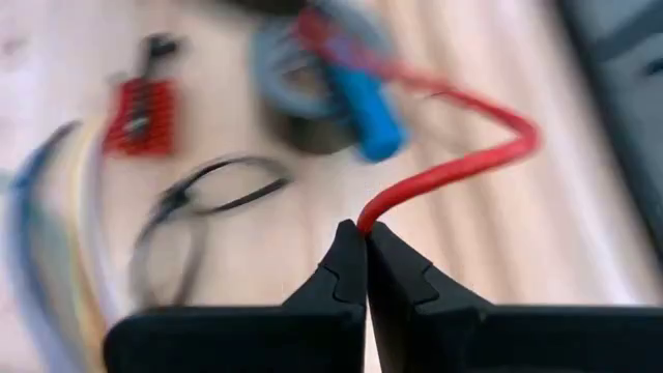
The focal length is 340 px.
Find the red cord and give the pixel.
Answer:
(385, 203)

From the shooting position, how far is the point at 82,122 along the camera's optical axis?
276 millimetres

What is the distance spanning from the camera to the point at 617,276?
11.88 inches

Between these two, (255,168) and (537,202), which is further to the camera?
(537,202)

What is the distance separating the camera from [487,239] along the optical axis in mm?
296

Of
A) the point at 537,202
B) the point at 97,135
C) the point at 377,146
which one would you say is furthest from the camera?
the point at 537,202

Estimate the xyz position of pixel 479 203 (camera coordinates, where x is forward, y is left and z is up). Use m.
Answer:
(0.305, -0.136, -0.018)

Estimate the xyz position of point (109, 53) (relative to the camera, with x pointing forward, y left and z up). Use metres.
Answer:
(0.297, 0.198, 0.117)

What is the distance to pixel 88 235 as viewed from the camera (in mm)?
251

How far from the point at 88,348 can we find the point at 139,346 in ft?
0.863

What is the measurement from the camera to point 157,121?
0.272 metres

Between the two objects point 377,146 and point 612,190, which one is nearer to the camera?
point 377,146

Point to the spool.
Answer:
(311, 73)

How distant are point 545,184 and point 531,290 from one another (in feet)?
0.334

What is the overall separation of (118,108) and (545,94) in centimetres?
40.8

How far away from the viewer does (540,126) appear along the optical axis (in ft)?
1.110

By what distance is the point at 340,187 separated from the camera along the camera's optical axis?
291 mm

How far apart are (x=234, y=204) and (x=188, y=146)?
0.065m

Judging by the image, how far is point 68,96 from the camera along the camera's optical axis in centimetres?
28.1
